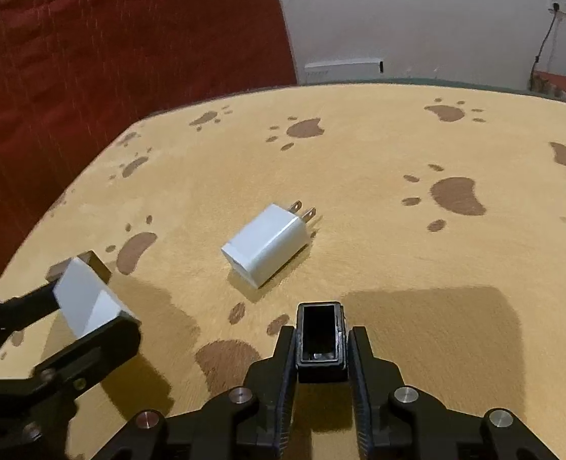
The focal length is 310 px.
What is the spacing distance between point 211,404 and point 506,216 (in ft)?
0.636

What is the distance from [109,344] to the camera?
4.26 inches

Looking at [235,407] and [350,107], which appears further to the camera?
[350,107]

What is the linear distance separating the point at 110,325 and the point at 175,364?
0.055 m

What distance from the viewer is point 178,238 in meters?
0.227

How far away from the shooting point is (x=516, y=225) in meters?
0.157

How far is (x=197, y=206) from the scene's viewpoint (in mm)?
251

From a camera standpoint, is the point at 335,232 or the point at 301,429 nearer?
the point at 301,429

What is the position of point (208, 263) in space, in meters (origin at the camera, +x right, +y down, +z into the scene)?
(-0.049, 0.021, 0.200)

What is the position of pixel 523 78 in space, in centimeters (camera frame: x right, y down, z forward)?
(113.6, -78.9, 107.0)

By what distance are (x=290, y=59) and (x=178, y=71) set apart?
902 millimetres

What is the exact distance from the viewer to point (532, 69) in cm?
100.0

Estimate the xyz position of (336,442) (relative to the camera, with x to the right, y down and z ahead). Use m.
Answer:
(0.019, 0.087, 0.106)

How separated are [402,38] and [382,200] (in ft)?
4.751

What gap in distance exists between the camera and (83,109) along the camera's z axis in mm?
440

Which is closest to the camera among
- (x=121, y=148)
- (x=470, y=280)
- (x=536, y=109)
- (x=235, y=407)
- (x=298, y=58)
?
(x=235, y=407)

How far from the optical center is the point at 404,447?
5.7 centimetres

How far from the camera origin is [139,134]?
455 mm

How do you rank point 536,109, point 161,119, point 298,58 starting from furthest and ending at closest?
point 298,58
point 161,119
point 536,109

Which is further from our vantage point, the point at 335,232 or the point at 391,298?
the point at 335,232

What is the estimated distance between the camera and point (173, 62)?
2.144 feet

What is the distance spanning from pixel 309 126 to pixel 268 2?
48.30 inches

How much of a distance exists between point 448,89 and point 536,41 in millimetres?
1370
